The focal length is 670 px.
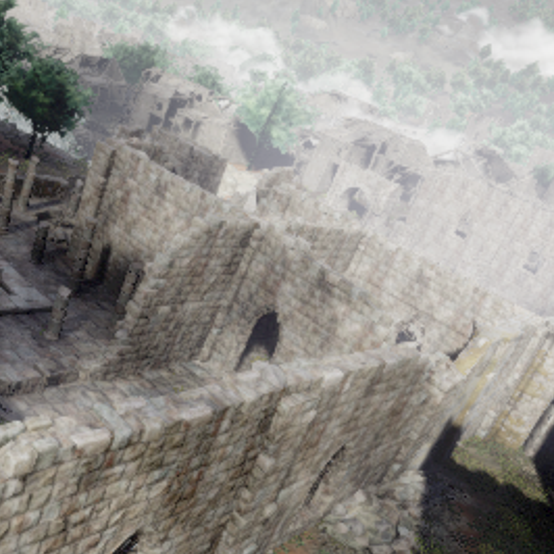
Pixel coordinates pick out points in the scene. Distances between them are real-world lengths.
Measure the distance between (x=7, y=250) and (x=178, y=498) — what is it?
928 inches

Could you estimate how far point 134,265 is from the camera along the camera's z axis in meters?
28.7

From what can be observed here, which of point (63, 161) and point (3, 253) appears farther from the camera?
point (63, 161)

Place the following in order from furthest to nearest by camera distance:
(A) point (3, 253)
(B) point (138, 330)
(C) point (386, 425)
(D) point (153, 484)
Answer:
(A) point (3, 253), (B) point (138, 330), (C) point (386, 425), (D) point (153, 484)

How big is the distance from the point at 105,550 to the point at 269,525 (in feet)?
22.7

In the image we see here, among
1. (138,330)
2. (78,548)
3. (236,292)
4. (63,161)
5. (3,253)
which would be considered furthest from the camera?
(63,161)

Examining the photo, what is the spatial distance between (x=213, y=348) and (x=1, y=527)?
20262 mm

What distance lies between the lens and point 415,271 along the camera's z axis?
34716mm

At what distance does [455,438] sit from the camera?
93.1 feet

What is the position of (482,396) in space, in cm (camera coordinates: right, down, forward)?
(821, 502, 2816)

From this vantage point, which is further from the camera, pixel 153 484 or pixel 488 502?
pixel 488 502

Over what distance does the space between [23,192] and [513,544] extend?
3149cm

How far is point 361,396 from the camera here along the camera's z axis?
18.8 metres

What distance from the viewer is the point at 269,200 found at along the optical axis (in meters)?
39.5

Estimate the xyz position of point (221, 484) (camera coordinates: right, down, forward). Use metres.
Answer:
(-1.29, 4.72, 14.70)

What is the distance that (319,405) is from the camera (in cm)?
1679

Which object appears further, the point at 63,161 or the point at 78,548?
the point at 63,161

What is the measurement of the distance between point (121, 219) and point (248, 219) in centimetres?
842

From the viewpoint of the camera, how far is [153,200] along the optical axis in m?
32.0

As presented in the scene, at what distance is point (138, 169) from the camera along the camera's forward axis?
3242cm

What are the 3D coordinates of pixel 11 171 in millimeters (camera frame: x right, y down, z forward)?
(-13819, -5373, 33616)

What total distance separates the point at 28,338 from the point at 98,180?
34.7 ft

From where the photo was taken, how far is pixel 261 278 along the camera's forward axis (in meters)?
28.3
